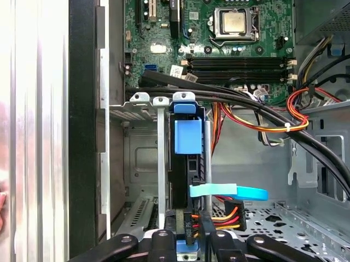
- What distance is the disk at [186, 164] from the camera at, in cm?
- 17.1cm
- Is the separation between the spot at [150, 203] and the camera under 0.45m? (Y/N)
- Y
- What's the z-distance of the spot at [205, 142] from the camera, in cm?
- 17.8cm
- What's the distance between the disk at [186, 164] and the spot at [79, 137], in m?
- 0.081m
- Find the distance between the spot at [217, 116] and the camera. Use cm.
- 24.6cm
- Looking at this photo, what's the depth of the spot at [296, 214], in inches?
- 11.5in
